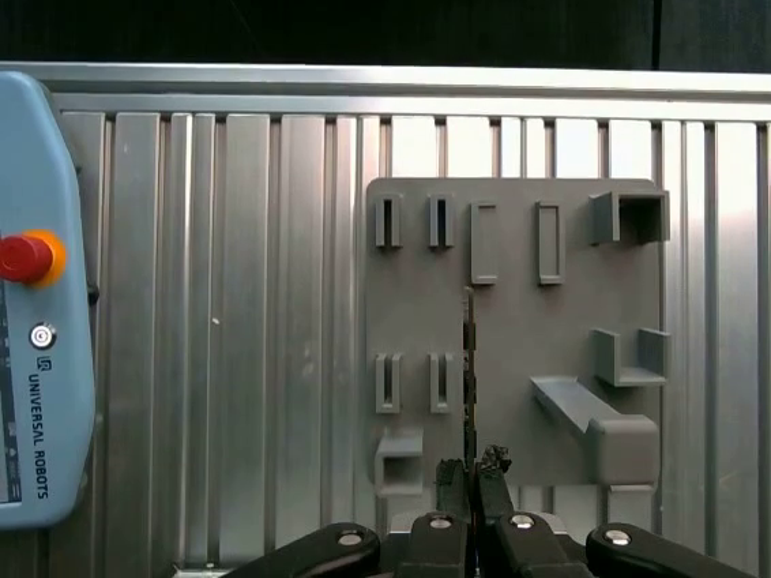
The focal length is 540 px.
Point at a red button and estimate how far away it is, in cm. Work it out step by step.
Location: (25, 256)
Opposite edges: (26, 236), (26, 282)
Span in the image = 282 - 236 = 46 px
Physical span ≈ 2.8 cm
Depth = focal length · physical span / span in the image = 540 · 2.8 / 46 = 32.9 cm
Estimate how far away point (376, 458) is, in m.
0.338
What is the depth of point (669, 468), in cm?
38.4
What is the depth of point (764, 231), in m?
0.392
